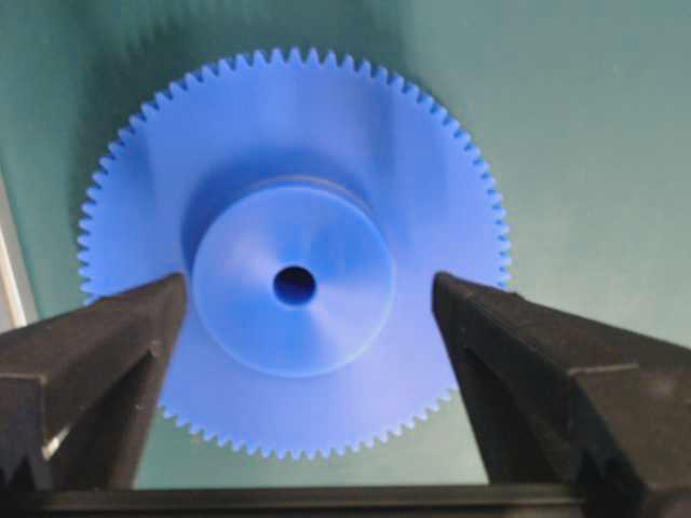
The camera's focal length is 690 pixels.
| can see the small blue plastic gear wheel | yes |
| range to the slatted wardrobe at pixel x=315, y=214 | not in this picture |
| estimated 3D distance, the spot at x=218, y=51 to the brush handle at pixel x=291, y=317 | not in this picture |
